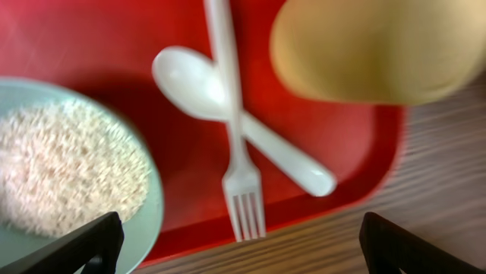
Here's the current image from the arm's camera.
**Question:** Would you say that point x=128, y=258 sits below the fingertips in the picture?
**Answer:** Yes.

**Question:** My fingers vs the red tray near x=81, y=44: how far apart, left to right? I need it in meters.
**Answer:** Left by 0.092 m.

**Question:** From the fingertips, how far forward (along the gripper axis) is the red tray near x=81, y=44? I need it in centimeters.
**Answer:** 7.7 cm.

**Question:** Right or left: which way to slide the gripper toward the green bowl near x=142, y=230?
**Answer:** Left.

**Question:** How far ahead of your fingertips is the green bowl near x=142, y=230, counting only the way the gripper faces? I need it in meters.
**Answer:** 0.034 m.

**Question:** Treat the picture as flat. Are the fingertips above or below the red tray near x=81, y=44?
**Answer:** Below.

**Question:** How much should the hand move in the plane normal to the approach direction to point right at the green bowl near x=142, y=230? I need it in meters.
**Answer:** Left by 0.058 m and down by 0.039 m.

